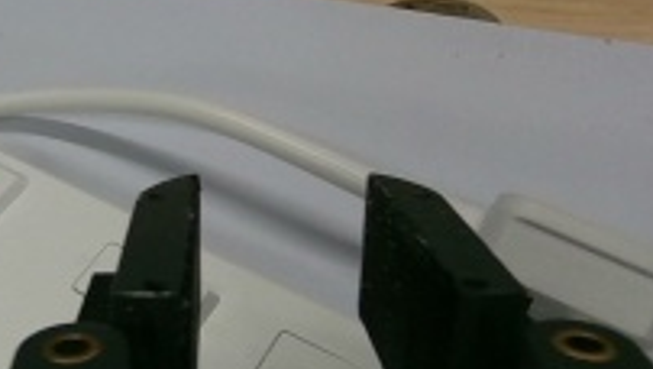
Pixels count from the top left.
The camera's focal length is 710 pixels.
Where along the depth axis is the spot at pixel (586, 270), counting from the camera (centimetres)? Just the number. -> 13.6
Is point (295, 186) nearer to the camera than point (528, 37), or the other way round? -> point (295, 186)
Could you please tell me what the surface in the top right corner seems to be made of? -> It seems to be made of wood.
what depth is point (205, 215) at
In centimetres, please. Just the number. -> 18.7
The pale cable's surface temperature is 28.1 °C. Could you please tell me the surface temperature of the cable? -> 28.1 °C
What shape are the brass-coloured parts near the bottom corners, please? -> They look like round rings.
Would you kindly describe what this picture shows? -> Two black gripper jaws are in front of a pale cable and some white, plastic-looking objects on a pale surface, with a bit of wood visible at the top.
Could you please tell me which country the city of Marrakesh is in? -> Marrakesh is in Morocco.
